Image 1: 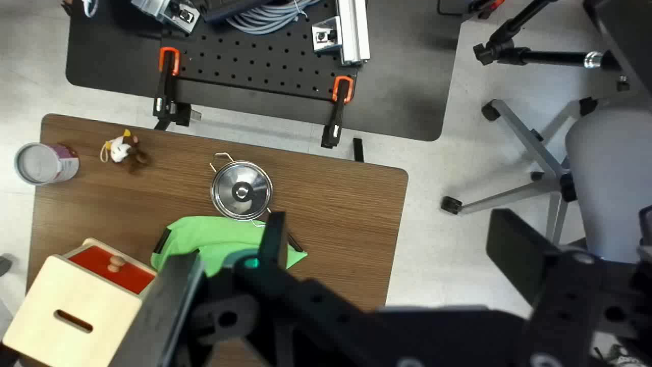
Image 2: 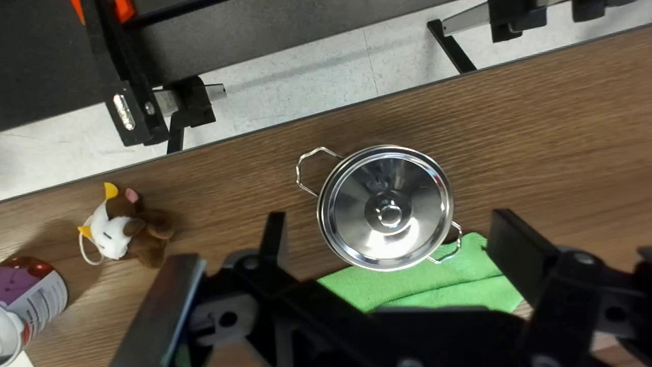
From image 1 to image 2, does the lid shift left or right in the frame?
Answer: right
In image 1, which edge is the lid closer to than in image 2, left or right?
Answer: left
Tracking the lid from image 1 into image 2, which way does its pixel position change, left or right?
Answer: right
